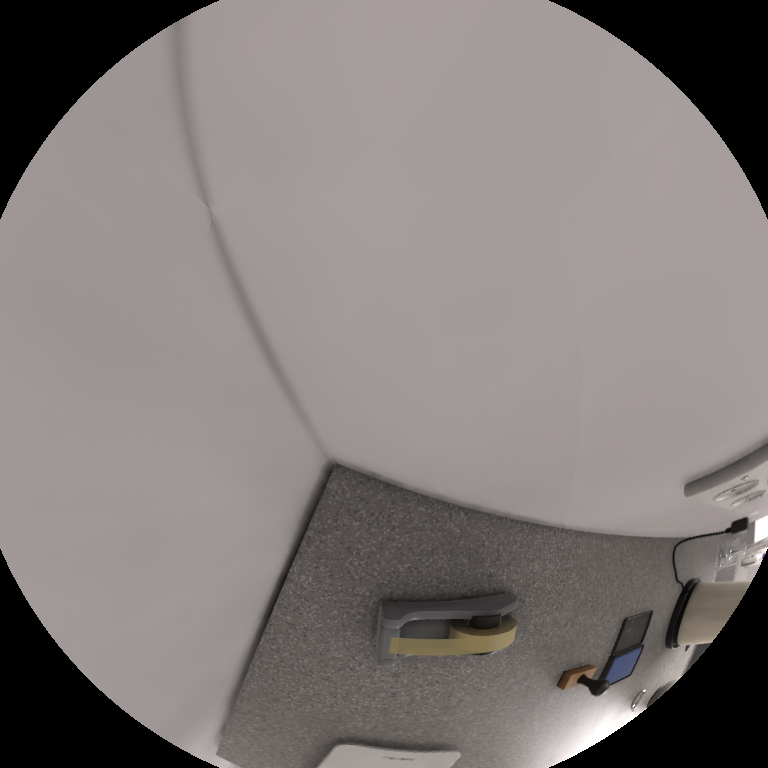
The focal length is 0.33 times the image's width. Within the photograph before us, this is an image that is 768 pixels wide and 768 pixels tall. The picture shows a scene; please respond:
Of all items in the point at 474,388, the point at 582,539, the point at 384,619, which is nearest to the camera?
the point at 474,388

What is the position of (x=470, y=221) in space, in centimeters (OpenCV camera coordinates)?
(1.4, -2.7, 3.4)

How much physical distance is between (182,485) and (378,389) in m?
0.084

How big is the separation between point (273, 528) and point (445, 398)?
6.81 inches

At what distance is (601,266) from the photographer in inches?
1.13

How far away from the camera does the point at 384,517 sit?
243mm

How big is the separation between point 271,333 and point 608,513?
0.281m

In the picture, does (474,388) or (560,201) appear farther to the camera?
(474,388)

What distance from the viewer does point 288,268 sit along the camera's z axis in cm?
5.7

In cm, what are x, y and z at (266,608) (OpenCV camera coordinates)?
(-13.4, 25.6, 18.3)

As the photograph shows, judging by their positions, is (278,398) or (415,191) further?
(278,398)

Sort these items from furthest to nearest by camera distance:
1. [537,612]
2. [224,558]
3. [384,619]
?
[537,612] > [384,619] > [224,558]

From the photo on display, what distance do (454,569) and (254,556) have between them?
20.2 centimetres

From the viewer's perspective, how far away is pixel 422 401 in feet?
0.295

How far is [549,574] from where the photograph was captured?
202 mm

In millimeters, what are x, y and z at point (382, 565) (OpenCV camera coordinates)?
(-2, 189, 216)

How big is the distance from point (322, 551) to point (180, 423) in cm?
22.7

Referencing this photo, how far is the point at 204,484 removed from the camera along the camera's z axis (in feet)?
0.257

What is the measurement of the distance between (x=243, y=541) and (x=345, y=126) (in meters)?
0.186

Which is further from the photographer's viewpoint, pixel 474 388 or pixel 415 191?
pixel 474 388

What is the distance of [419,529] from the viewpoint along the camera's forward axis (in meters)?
0.237

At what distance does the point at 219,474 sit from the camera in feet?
0.288

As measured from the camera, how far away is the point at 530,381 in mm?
60
